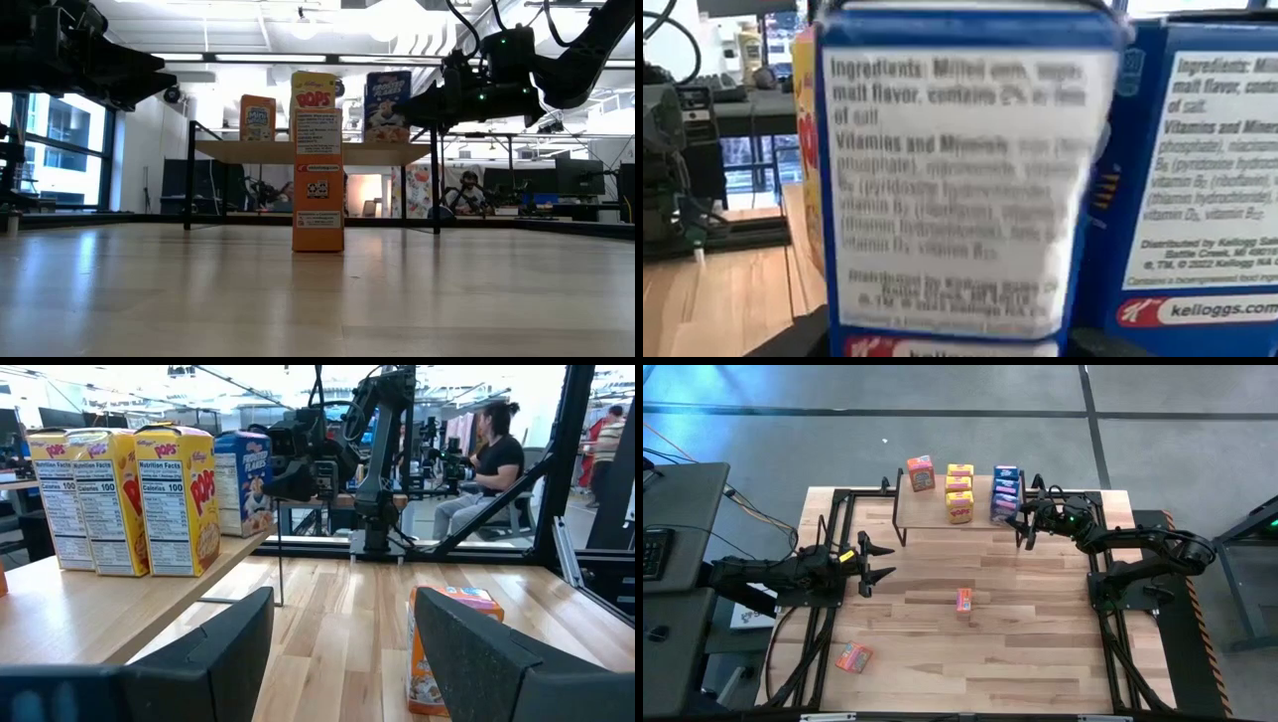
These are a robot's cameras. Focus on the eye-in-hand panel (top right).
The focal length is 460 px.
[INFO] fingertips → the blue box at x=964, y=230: 4.4 cm
